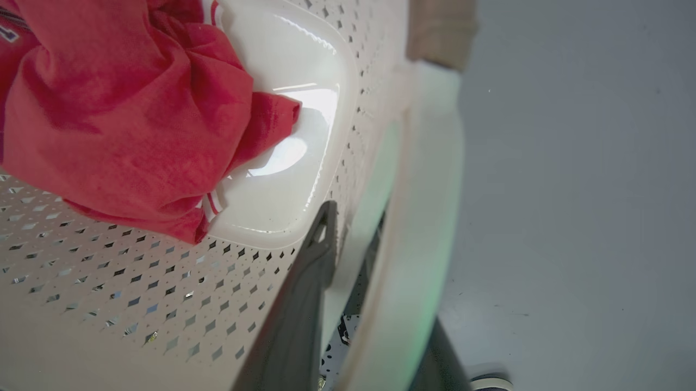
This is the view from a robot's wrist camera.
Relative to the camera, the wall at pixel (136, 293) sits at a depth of 197mm.
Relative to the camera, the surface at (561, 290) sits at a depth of 517mm.
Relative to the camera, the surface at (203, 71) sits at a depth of 185mm.
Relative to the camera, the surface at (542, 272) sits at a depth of 520mm.
